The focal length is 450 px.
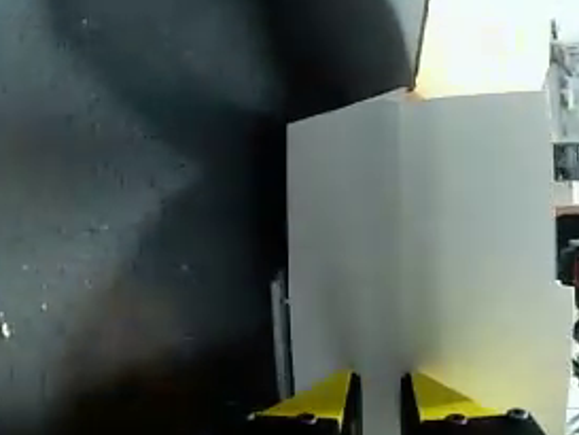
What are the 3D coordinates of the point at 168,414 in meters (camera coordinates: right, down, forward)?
(-0.031, 0.047, 0.099)

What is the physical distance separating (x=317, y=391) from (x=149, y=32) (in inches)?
3.70

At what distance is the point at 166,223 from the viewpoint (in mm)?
103

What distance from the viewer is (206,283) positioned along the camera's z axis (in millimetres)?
114

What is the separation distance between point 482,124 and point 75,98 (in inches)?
3.74

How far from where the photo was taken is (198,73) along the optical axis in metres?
0.111

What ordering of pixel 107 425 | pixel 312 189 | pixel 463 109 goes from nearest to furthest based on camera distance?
pixel 107 425 → pixel 463 109 → pixel 312 189

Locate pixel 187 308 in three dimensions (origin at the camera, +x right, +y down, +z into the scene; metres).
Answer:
(-0.026, 0.022, 0.108)

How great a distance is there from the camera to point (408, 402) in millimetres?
99

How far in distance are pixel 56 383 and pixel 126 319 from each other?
0.073 ft

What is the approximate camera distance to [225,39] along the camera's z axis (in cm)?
12.0

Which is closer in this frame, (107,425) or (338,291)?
(107,425)

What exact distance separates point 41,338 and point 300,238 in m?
0.080

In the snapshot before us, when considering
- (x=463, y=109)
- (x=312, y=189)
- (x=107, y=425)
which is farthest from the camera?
(x=312, y=189)

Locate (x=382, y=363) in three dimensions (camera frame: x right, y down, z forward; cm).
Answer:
(2.4, 3.9, 11.3)

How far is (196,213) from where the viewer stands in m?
0.112

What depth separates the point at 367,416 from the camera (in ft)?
0.374

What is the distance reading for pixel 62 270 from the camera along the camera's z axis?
0.259 feet

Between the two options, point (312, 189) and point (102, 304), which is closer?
point (102, 304)

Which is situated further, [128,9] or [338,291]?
[338,291]

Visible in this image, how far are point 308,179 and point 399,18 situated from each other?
0.176 meters

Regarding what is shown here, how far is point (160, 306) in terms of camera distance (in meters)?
0.100

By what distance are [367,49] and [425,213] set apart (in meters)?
0.127
